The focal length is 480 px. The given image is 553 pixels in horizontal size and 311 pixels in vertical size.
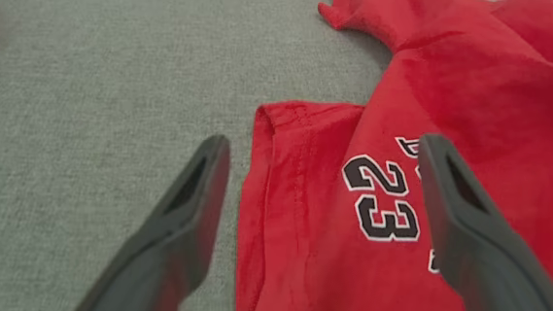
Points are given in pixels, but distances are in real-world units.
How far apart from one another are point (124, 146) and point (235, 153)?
46 millimetres

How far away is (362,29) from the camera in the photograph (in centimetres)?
28.2

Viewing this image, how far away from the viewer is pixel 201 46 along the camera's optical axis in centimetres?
26.5

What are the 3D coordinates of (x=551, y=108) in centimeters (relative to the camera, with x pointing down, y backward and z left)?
(-2.1, -20.4, -12.4)

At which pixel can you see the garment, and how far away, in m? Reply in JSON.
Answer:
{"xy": [532, 155], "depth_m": 0.210}

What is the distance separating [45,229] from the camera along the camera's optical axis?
175 mm

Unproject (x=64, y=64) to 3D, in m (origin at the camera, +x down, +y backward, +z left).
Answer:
(-0.046, -0.240, 0.105)

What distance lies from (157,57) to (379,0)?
0.134 metres

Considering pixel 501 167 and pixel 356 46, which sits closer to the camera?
pixel 501 167

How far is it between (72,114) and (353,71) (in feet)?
0.468

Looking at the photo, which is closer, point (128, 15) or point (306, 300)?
point (306, 300)

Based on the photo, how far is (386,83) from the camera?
216mm

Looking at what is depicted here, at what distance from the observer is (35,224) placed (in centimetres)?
17.6

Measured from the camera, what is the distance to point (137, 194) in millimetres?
188

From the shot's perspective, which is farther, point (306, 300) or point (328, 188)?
point (328, 188)

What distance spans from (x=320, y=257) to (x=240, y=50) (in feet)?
0.480

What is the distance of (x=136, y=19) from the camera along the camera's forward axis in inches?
11.07

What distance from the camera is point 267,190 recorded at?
186 millimetres
